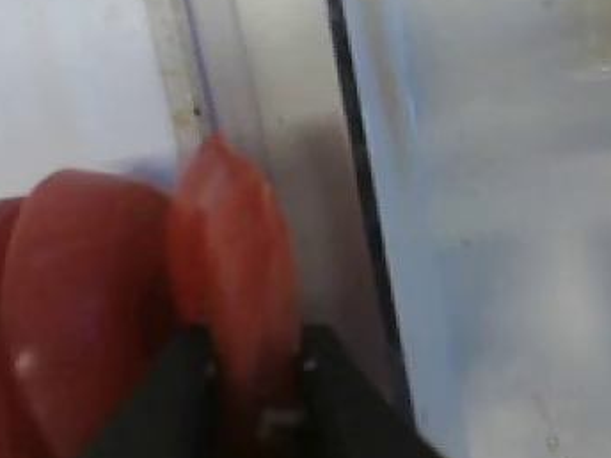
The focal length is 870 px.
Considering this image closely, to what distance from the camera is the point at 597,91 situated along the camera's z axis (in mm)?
153

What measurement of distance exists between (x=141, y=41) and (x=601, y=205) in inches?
3.48

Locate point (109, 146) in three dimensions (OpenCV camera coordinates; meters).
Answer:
(-0.038, -0.016, 0.166)

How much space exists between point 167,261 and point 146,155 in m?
0.036

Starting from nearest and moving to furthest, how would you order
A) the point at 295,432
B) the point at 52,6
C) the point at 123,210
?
the point at 295,432, the point at 123,210, the point at 52,6

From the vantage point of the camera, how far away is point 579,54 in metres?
0.151

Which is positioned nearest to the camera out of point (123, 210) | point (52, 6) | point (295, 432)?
point (295, 432)

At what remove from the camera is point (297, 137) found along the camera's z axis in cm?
16.1

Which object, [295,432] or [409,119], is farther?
[409,119]

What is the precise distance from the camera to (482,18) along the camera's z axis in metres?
0.151

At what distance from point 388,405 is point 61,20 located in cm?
10.4

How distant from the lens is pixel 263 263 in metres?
0.110

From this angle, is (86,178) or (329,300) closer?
(86,178)

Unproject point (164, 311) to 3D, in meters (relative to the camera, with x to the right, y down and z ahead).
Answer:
(-0.023, 0.013, 0.138)

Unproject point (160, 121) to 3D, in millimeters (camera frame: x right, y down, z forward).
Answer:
(-28, -21, 164)

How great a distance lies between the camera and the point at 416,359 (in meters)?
0.169

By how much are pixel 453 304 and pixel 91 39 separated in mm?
84

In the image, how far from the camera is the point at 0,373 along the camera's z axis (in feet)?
0.394

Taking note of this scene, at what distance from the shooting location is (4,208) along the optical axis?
0.456 feet

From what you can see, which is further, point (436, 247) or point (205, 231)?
point (436, 247)

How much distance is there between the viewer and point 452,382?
17.0cm

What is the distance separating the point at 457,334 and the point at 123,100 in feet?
0.253

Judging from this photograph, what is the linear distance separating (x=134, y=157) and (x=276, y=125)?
2.9 cm
